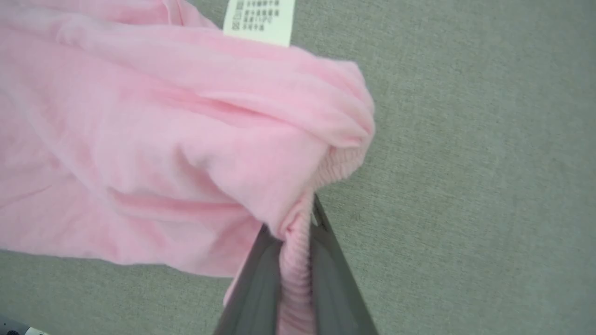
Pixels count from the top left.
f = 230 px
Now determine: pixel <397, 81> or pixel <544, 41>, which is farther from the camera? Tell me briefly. Pixel <544, 41> sits farther back.
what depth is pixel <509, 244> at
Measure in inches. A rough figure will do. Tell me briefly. Maybe 6 inches.
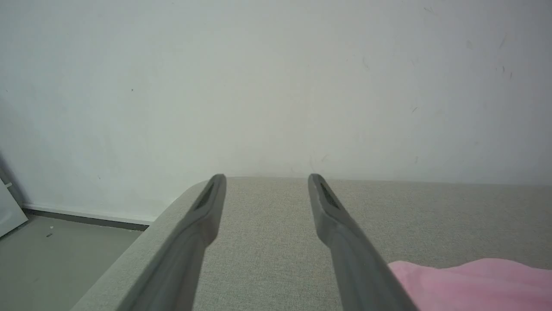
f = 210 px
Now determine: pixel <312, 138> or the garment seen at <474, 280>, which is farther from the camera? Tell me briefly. Pixel <312, 138> sits farther back.
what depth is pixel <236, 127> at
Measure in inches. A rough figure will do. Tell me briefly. Maybe 24 inches.
